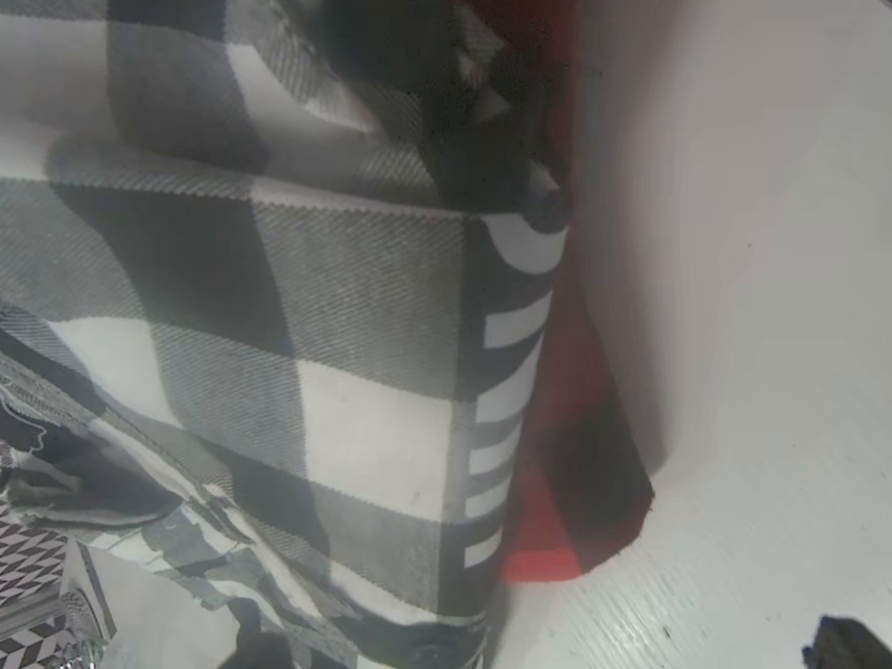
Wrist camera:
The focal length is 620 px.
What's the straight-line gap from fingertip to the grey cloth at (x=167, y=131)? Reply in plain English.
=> The grey cloth at (x=167, y=131) sits 10.8 centimetres from the gripper's fingertips.
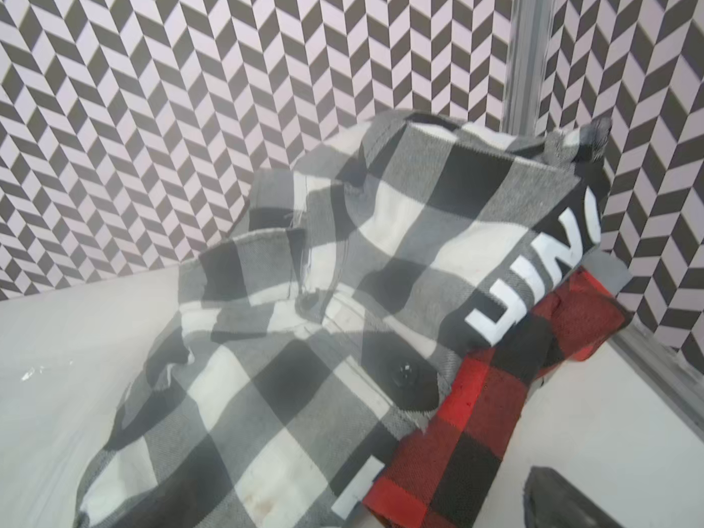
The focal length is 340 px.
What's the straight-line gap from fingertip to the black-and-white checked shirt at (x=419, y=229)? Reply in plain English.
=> The black-and-white checked shirt at (x=419, y=229) sits 16.4 centimetres from the gripper's fingertips.
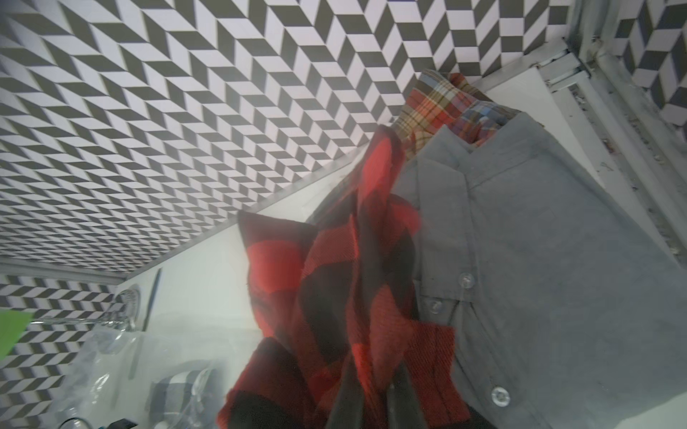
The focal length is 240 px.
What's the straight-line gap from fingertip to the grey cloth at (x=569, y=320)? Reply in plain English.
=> The grey cloth at (x=569, y=320) sits 15.0 centimetres from the gripper's fingertips.
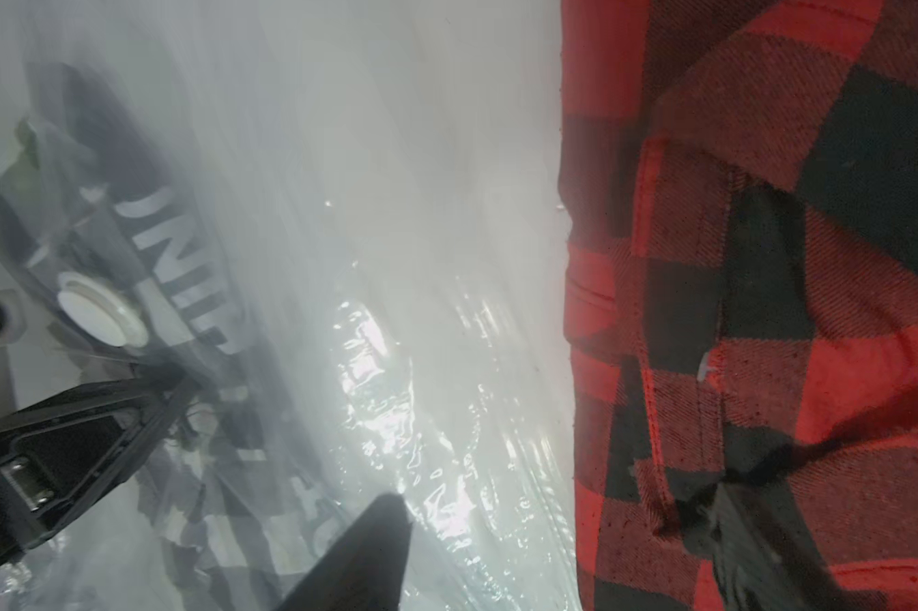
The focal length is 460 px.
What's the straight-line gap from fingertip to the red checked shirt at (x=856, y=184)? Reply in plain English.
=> The red checked shirt at (x=856, y=184) sits 9.9 centimetres from the gripper's fingertips.
